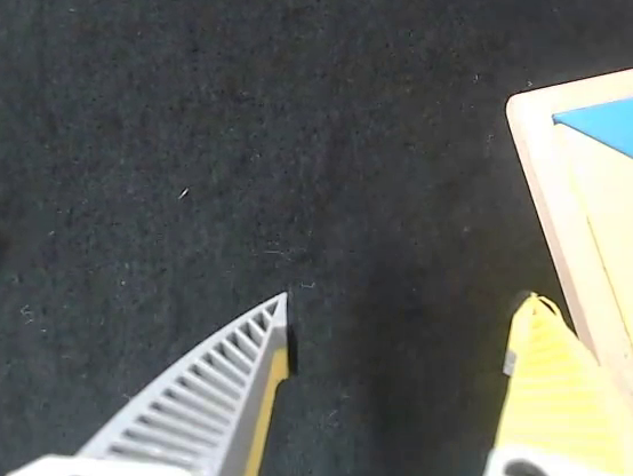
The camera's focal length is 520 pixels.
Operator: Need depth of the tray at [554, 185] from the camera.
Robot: 15.8 cm
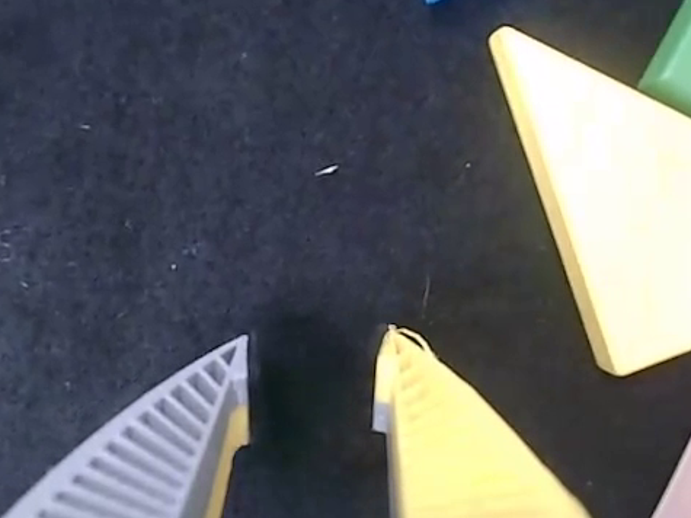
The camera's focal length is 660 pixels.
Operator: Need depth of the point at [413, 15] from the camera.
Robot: 12.9 cm
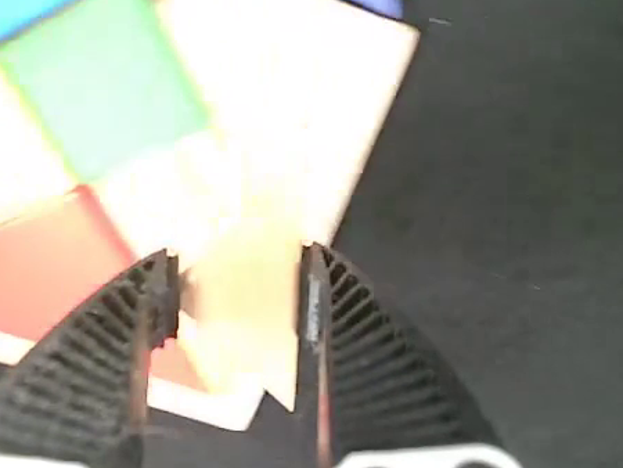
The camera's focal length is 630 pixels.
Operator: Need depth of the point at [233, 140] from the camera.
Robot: 14.9 cm
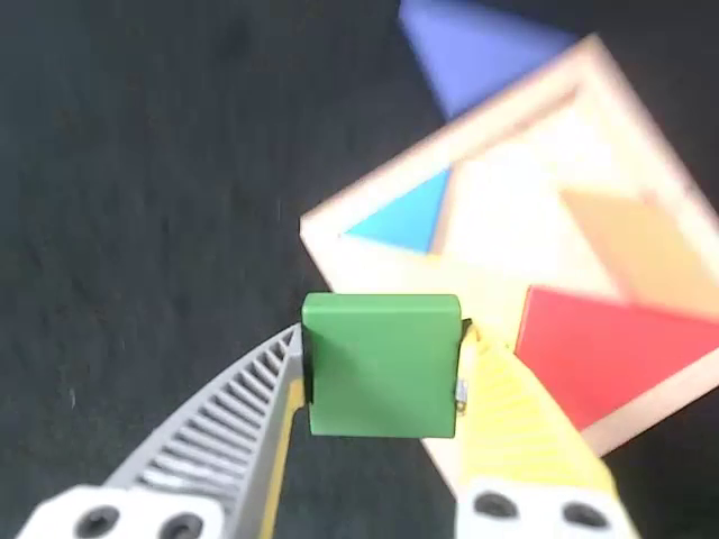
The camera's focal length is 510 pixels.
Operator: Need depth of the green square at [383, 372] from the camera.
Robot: 12.2 cm
